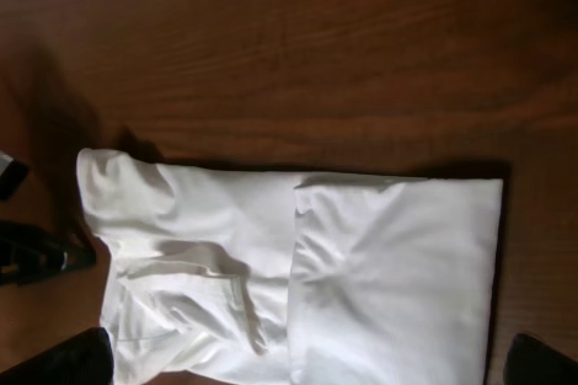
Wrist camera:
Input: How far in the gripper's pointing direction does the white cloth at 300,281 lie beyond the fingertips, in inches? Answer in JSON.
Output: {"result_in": 7.3}
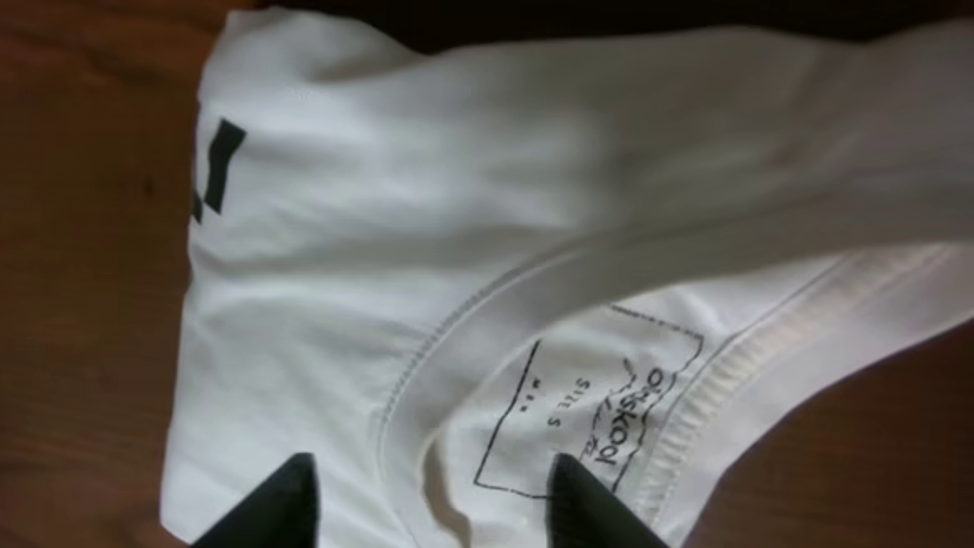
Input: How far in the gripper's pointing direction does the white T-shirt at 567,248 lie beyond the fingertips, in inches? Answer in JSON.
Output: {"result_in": 2.1}
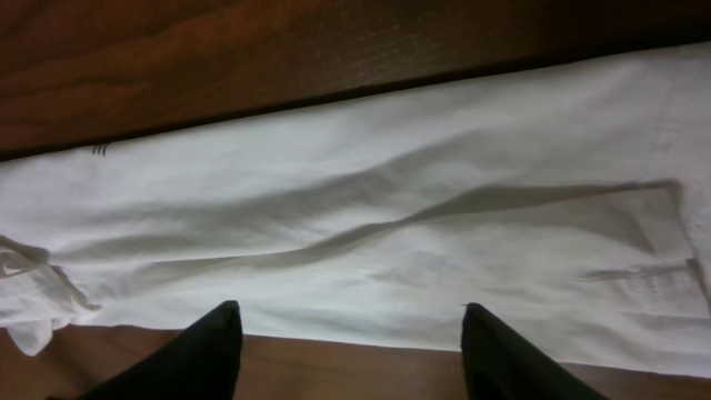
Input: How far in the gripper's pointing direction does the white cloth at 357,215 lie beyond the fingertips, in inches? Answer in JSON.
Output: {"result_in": 3.8}
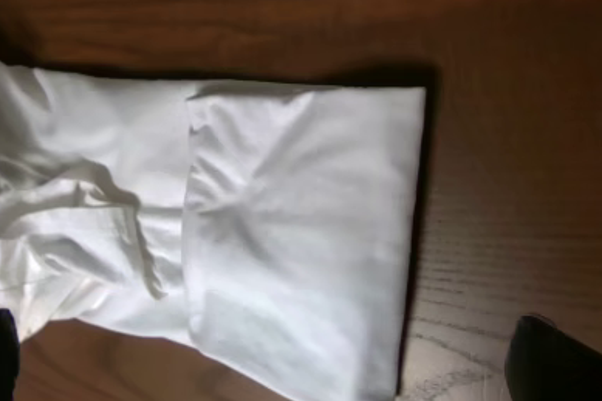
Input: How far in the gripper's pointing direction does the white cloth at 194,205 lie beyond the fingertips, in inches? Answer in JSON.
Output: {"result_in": 8.2}
